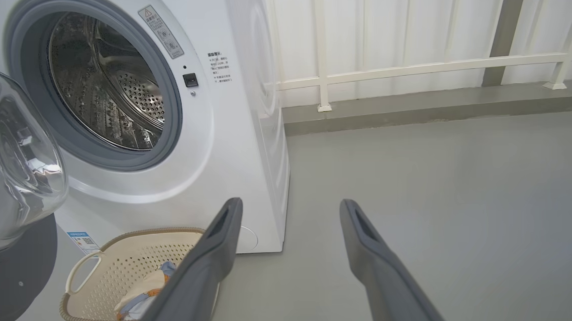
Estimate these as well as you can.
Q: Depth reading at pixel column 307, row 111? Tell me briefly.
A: Roughly 49.4 inches.
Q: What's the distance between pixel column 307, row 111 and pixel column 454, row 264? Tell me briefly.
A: ~35.3 inches
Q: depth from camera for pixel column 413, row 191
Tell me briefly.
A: The depth is 30.0 inches.
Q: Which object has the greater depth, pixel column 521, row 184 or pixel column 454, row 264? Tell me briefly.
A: Pixel column 521, row 184, it's more distant.
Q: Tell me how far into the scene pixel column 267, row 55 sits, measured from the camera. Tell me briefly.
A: I'd estimate 24.4 inches.
